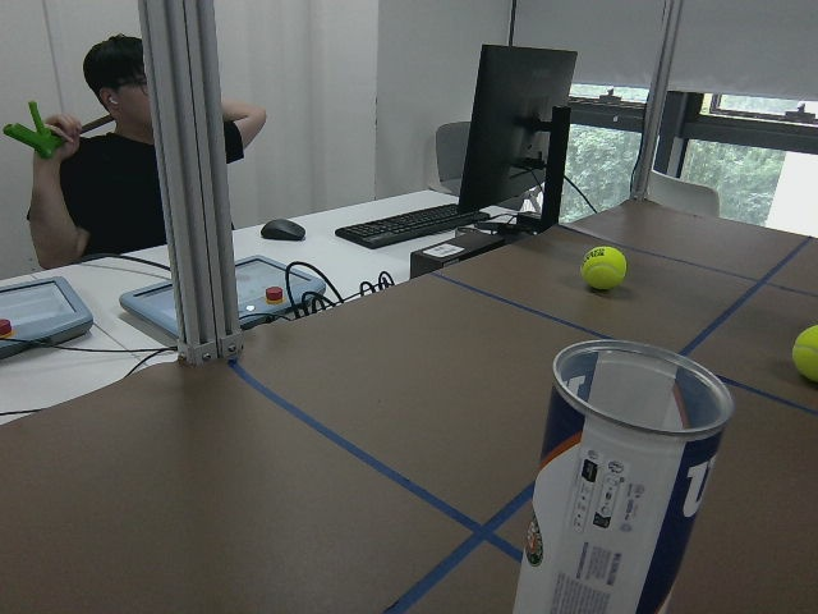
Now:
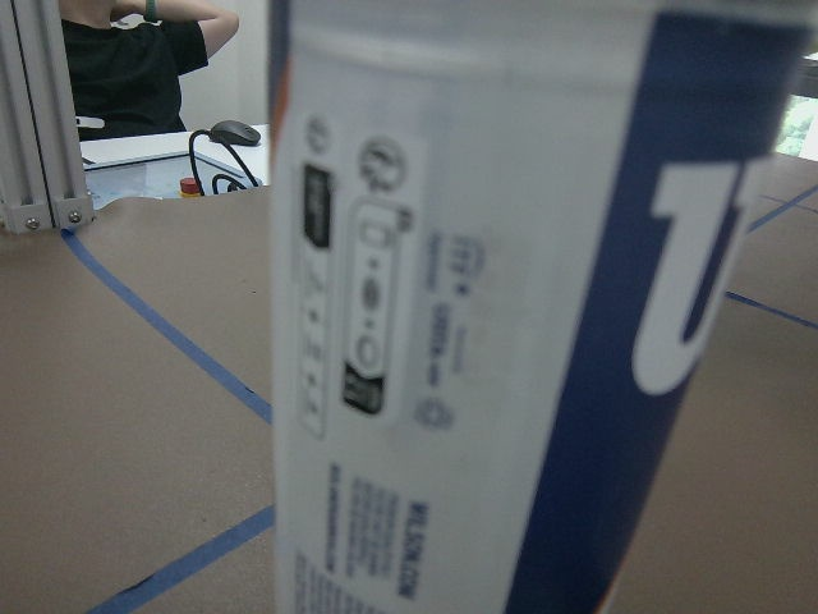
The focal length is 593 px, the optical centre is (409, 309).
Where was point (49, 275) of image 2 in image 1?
[234, 399]
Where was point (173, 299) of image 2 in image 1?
[327, 413]
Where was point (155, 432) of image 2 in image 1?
[361, 514]
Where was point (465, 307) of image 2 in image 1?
[638, 500]
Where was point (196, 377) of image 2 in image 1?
[369, 473]
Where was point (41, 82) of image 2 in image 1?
[218, 259]
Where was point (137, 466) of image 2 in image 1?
[361, 536]
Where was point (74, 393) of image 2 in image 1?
[299, 490]
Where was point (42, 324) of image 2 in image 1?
[252, 439]
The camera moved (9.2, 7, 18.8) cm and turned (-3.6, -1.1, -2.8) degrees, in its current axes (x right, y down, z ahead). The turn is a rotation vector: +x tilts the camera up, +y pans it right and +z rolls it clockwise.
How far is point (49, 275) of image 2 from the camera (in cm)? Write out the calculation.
In image 1: (234, 399)
Lens distortion: small
Corrected for the turn = (234, 399) rotated by (3.6, 1.1, 2.8) degrees = (244, 353)
Disparity in x = 244 - 49 = 195 px
Pixels from centre = 244 - 409 = -165 px
Depth = (focal length * move right - pixels from centre * move ahead) / disparity = (593 * 9.2 - (-165) * 18.8) / 195 = (5455.6 - (-3102)) / 195 = 8557.6 / 195 = 43.9 cm
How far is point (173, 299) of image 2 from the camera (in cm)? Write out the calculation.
In image 1: (327, 413)
Lens distortion: small
Corrected for the turn = (327, 413) rotated by (3.6, 1.1, 2.8) degrees = (335, 371)
Disparity in x = 335 - 173 = 162 px
Pixels from centre = 335 - 409 = -74 px
Depth = (focal length * move right - pixels from centre * move ahead) / disparity = (593 * 9.2 - (-74) * 18.8) / 162 = (5455.6 - (-1391.2)) / 162 = 6846.8 / 162 = 42.3 cm
